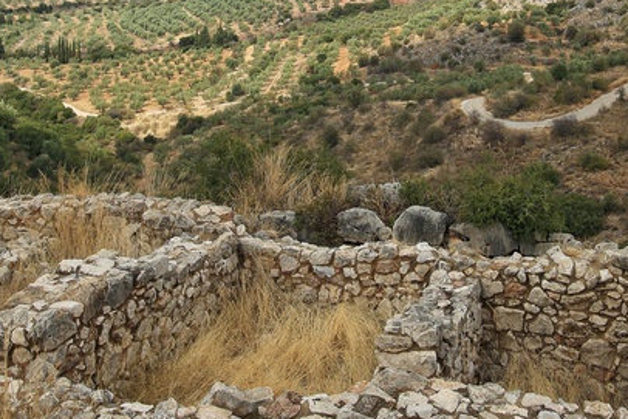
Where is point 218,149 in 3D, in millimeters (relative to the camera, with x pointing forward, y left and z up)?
(11506, 1580, 1066)

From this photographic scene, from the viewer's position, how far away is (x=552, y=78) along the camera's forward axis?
81.7 ft

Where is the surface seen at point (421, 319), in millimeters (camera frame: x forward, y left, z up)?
(5858, -929, -904)

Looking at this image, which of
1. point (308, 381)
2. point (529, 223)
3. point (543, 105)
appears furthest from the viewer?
point (543, 105)

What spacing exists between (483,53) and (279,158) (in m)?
25.4

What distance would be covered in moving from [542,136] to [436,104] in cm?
615

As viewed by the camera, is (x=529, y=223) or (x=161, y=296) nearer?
(x=161, y=296)

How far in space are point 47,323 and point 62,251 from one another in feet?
8.36

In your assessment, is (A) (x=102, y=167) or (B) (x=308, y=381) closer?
(B) (x=308, y=381)

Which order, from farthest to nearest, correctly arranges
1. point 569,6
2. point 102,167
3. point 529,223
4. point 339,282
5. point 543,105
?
point 569,6 > point 543,105 > point 102,167 > point 529,223 > point 339,282

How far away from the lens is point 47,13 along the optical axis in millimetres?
74448

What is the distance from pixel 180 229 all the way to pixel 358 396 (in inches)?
166

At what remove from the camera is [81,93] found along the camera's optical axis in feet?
140

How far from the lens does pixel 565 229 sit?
11342mm

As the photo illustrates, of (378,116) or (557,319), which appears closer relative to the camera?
(557,319)

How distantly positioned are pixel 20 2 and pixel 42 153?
6982 cm

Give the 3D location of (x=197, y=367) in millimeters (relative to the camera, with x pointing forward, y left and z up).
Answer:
(6288, 1012, -1357)

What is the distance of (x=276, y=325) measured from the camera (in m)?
7.02

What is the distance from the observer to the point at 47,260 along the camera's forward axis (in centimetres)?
774

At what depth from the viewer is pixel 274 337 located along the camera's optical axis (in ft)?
21.7

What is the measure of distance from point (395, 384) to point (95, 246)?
15.4ft

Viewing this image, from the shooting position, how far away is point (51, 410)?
4.81 m

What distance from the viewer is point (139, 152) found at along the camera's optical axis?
86.0 ft
